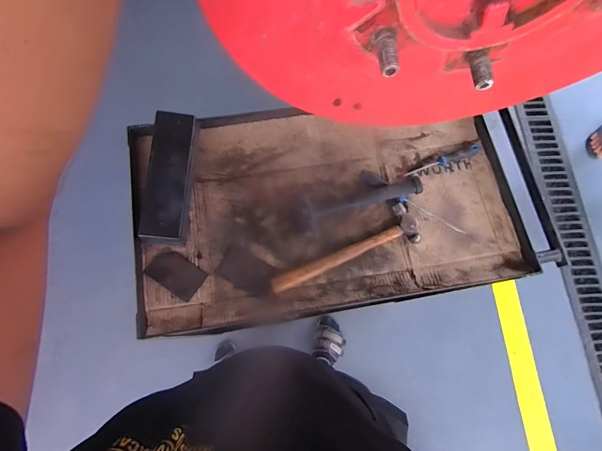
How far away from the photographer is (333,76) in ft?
0.858

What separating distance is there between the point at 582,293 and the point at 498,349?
55.3cm

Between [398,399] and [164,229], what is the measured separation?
45.20 inches

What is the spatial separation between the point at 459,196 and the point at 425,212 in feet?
0.329

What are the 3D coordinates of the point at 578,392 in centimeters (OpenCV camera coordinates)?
(113.9, 68.7, 151.0)

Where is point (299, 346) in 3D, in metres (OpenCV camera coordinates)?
(-0.009, 0.482, 1.410)

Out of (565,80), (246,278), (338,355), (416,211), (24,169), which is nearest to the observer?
(24,169)

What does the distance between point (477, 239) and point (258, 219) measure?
1.570 ft

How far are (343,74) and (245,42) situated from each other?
2.95 inches

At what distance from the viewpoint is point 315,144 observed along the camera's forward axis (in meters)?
0.822

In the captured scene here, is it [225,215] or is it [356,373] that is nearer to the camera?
[225,215]

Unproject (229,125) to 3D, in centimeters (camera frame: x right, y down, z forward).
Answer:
(-17.0, -23.4, 82.5)

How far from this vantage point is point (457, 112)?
12.28 inches

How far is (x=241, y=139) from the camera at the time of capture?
82.0 centimetres

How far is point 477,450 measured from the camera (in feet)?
4.358

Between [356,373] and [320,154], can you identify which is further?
[356,373]

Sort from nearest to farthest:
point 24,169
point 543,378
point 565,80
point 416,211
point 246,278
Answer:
1. point 24,169
2. point 565,80
3. point 246,278
4. point 416,211
5. point 543,378

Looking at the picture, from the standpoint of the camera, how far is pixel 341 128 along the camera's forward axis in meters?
0.843

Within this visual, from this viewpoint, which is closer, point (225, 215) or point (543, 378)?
point (225, 215)

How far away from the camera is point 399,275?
2.451 ft

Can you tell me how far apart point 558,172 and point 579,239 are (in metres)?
0.332

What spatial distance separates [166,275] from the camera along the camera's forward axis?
72.4 cm

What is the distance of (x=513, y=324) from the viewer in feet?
4.966
